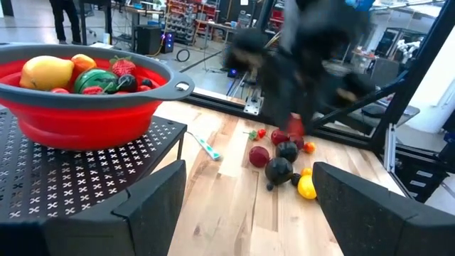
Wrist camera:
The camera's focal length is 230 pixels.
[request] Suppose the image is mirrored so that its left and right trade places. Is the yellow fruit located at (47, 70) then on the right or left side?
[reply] Right.
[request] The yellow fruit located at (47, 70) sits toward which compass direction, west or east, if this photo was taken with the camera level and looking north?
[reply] West.
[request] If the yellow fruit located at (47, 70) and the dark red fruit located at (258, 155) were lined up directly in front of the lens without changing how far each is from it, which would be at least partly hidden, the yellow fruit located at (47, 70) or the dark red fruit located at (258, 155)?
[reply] The dark red fruit.
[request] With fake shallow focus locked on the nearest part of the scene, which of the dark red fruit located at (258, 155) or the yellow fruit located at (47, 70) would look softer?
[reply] The dark red fruit.
